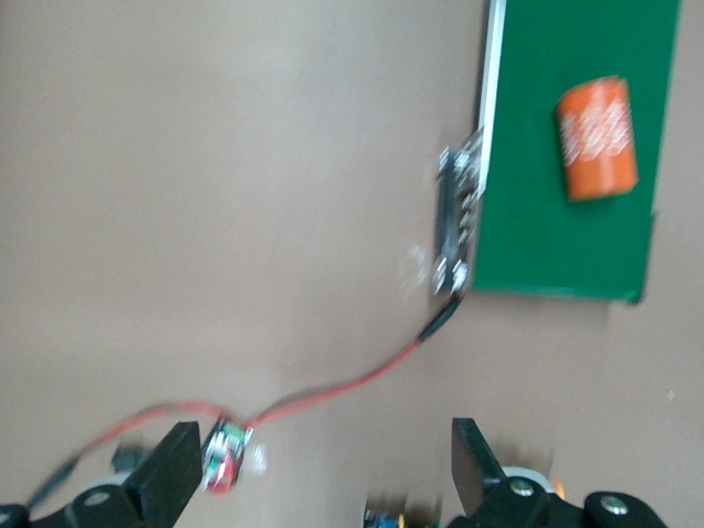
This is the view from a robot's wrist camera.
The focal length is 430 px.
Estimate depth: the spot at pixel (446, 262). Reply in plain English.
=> The z-distance from the camera to the spot at pixel (446, 262) is 35.1 cm.
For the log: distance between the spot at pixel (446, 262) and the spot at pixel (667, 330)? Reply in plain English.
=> distance from the spot at pixel (446, 262) to the spot at pixel (667, 330) is roughly 27.1 cm
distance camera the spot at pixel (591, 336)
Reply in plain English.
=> The photo places the spot at pixel (591, 336) at a depth of 43.1 cm.
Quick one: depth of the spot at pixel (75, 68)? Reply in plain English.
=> The spot at pixel (75, 68) lies at roughly 38.1 cm from the camera.
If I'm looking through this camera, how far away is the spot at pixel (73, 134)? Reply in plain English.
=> The distance from the camera to the spot at pixel (73, 134) comes out to 38.4 cm.
